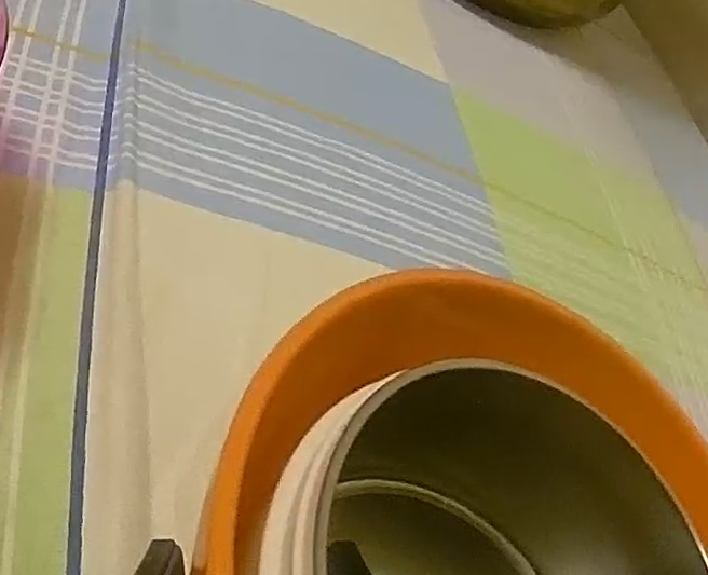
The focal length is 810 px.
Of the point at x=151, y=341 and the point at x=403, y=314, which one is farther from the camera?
point at x=151, y=341
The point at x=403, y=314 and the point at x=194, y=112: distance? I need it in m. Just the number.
0.162
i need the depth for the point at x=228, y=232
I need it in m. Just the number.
0.261
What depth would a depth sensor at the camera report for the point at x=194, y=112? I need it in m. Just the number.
0.289
